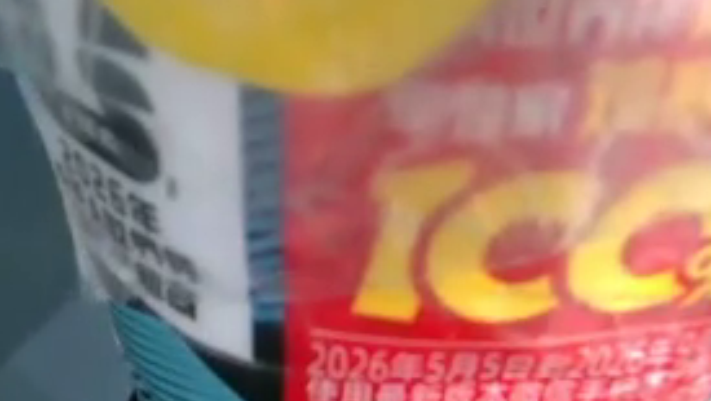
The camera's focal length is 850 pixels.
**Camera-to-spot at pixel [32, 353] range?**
0.298m

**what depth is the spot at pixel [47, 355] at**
0.300m

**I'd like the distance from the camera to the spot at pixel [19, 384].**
0.286m

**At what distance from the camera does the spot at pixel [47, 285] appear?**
0.326m

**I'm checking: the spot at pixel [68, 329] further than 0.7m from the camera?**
no

